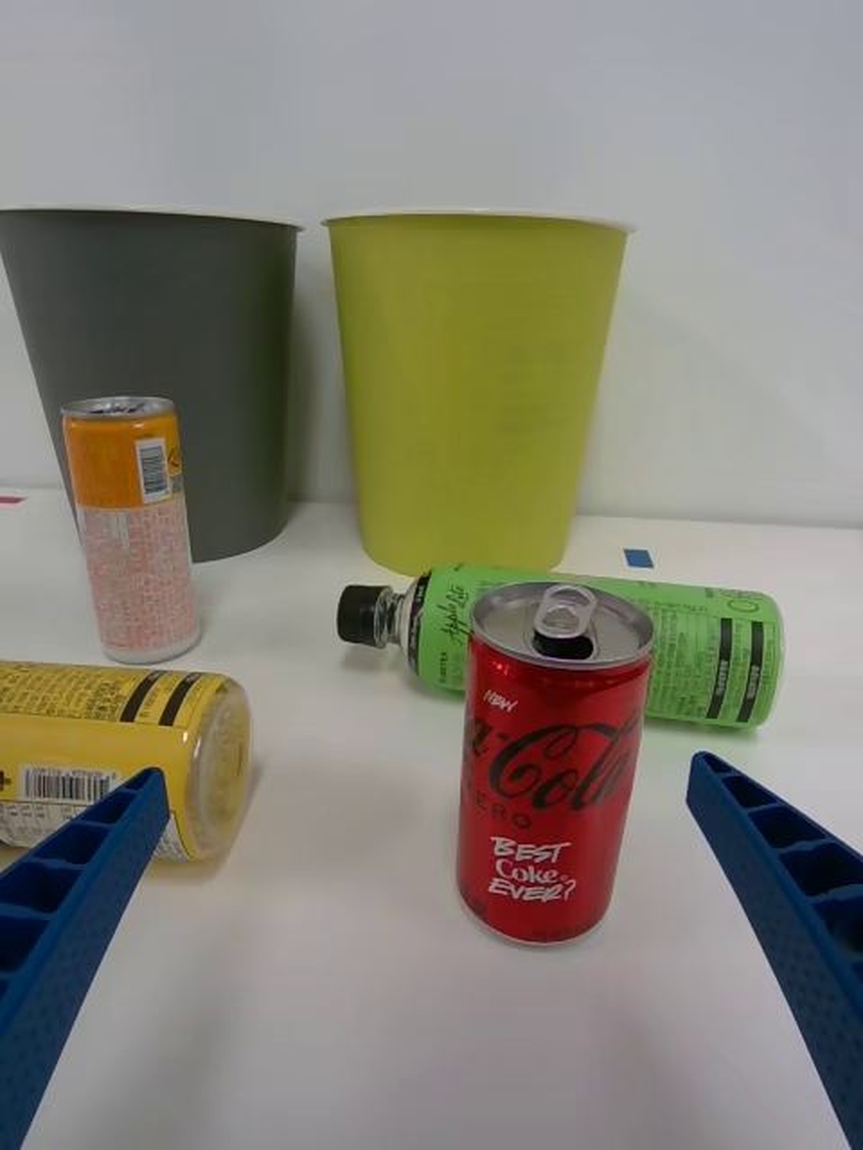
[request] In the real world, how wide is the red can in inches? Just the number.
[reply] 2.0
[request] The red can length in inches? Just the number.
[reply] 4.4
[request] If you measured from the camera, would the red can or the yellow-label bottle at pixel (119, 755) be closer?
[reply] red can
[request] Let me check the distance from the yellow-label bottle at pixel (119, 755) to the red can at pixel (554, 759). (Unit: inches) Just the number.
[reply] 5.3
